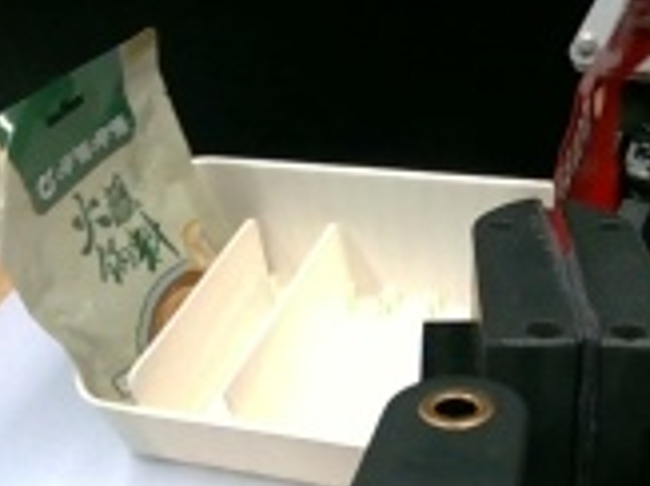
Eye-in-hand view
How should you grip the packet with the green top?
Gently, without puncturing or crushing it.
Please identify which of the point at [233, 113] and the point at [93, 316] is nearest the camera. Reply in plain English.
Out of the point at [233, 113] and the point at [93, 316], closest to the camera is the point at [93, 316].
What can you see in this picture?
A pale divided tray holds a beige and green packet at its left end, with black gripper jaws and something shiny and red on the right.
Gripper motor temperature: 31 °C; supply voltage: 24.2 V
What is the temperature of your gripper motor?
31 °C
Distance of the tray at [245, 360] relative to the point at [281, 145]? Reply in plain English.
The distance separating the point at [281, 145] and the tray at [245, 360] is roughly 51.8 cm.
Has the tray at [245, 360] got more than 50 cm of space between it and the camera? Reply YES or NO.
NO
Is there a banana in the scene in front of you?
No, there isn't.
